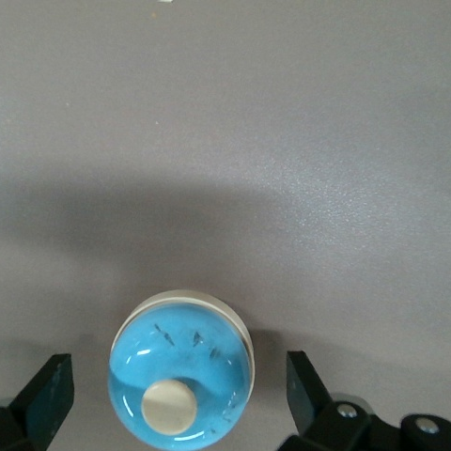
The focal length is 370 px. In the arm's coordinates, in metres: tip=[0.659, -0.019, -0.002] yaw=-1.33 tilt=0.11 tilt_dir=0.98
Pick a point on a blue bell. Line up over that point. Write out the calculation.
Blue bell: at (180, 380)
Spot straight below the gripper: (179, 359)
Gap right in the picture ≈ 0.004 m
Gap up in the picture ≈ 0.005 m (measured parallel to the ground, though from here the point appears below the landing spot)
Picture right, in the arm's axes = (cos(yaw), sin(yaw)) = (cos(-1.33), sin(-1.33)) = (0.238, -0.971)
Picture up, in the arm's axes = (-sin(yaw), cos(yaw)) = (0.971, 0.238)
Move = gap right × picture right + gap up × picture up = 0.004 × (0.238, -0.971) + 0.005 × (0.971, 0.238) = (0.006, -0.003) m
New position = tip + move = (0.659, -0.019) + (0.006, -0.003) = (0.665, -0.022) m
Distance to move = √(0.006² + (-0.003)²) = 0.007 m
Lined up before moving (within 0.02 m)? 0.007 < 0.02, so yes
